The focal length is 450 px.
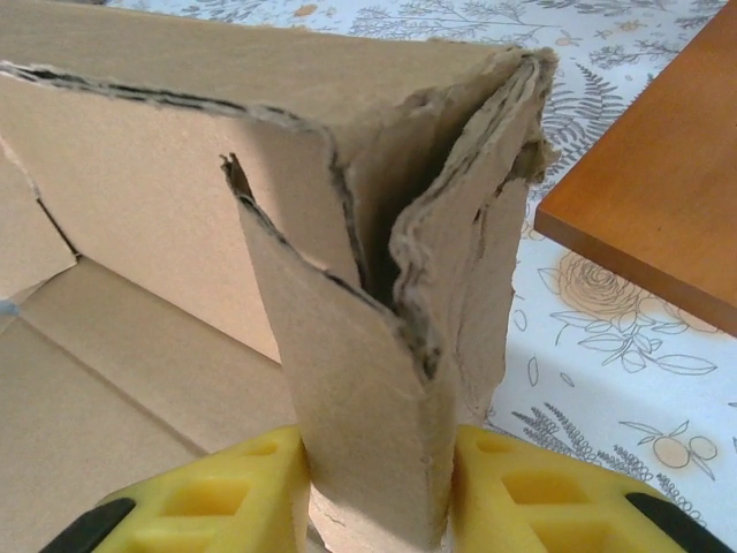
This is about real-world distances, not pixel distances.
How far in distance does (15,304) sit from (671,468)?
1.130 ft

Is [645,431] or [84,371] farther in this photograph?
[84,371]

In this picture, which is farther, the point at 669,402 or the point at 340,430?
the point at 669,402

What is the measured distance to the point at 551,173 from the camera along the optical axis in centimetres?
24.6

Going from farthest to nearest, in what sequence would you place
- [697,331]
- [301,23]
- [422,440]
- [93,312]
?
[301,23] → [93,312] → [697,331] → [422,440]

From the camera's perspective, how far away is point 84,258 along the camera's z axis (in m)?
0.273

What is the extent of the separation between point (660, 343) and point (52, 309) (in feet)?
1.049

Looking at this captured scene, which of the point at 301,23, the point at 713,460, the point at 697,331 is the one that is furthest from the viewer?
the point at 301,23

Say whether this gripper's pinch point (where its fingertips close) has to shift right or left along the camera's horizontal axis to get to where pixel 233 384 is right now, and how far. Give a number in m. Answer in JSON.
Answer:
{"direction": "left", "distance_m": 0.068}

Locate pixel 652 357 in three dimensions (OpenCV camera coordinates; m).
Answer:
(0.116, 0.034, 0.184)

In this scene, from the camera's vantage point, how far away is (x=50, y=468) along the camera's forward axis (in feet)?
0.701

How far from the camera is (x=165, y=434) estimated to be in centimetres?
21.0

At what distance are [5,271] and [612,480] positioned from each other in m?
0.308

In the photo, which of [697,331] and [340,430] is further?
[697,331]

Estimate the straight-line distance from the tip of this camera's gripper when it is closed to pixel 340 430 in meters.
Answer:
0.019

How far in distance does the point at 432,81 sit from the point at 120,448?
0.225 metres

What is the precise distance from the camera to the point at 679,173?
0.208 meters

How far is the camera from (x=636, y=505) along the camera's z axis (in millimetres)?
60

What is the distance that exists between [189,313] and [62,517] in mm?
105

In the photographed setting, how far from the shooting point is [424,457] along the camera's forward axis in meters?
0.068

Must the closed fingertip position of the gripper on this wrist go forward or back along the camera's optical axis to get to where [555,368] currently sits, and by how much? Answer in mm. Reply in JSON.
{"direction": "forward", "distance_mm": 97}

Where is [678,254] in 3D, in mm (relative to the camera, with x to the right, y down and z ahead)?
(129, -9, 187)

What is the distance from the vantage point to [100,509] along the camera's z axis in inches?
2.44

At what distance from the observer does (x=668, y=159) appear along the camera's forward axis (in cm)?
21.3

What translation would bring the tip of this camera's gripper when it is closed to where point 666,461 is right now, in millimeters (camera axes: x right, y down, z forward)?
(107, 33, 70)

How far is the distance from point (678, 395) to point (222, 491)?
0.177 metres

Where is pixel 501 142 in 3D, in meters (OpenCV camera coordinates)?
(0.019, -0.020, 0.066)
